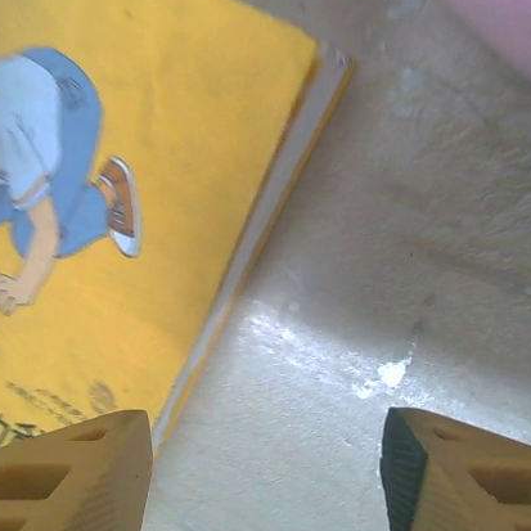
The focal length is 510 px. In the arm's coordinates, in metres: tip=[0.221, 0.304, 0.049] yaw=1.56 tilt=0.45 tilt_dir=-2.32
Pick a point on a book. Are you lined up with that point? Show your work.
Book: pixel (88, 130)
Where the gripper would land: (323, 359)
Offset right in the picture ≈ -0.055 m
Offset up in the picture ≈ 0.057 m
Picture right, in the arm's axes = (cos(yaw), sin(yaw)) = (cos(1.56), sin(1.56)) = (0.011, 1.000)
Picture up, in the arm's axes = (-sin(yaw), cos(yaw)) = (-1.000, 0.011)
Move = offset right × picture right + offset up × picture up = -0.055 × (0.011, 1.000) + 0.057 × (-1.000, 0.011) = (-0.058, -0.054) m
New position = tip + move = (0.221, 0.304) + (-0.058, -0.054) = (0.163, 0.250) m
Distance to move = √((-0.058)² + (-0.054)²) = 0.079 m
Lined up (within 0.02 m)? 0.079 ≥ 0.02, so no
